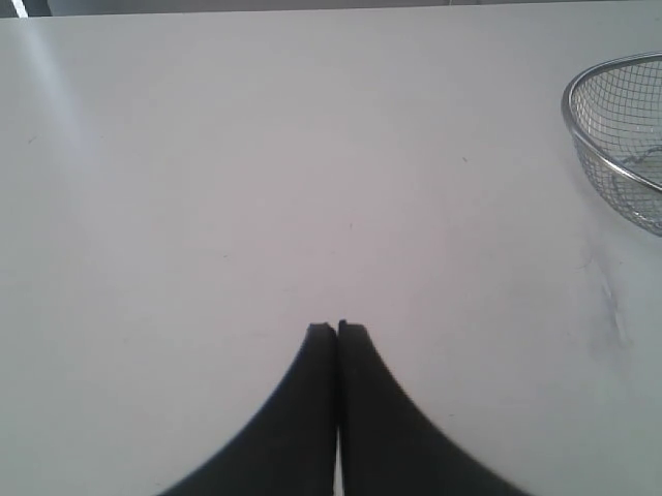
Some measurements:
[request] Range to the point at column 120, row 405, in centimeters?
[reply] 25.3 centimeters
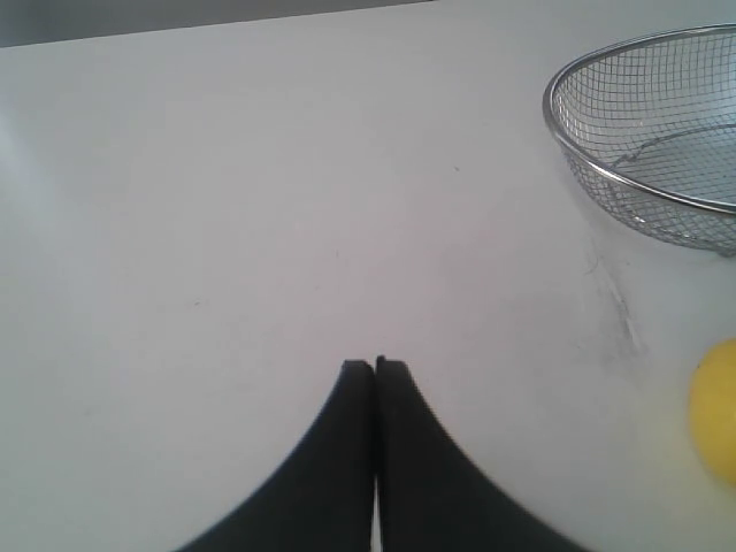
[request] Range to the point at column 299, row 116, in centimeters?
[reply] 50.9 centimeters
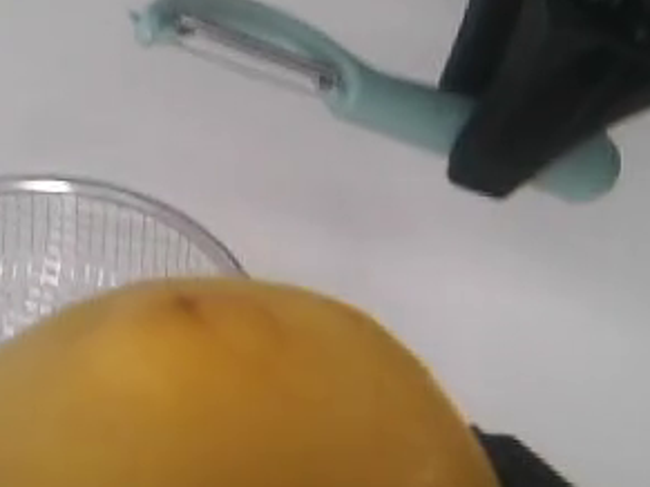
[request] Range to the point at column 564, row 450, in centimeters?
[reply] 43.8 centimeters
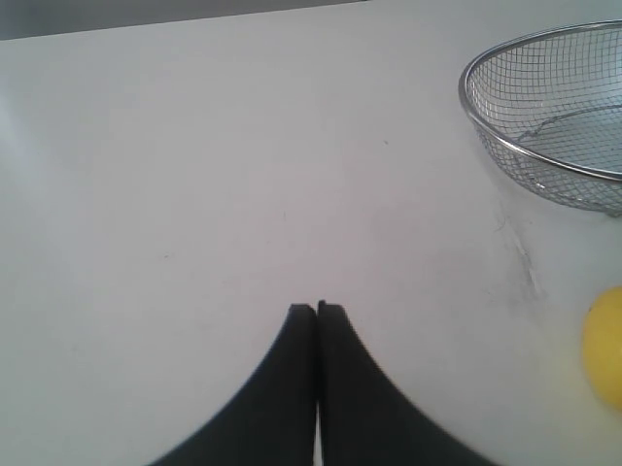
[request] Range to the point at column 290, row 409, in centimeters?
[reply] 7.3 centimeters
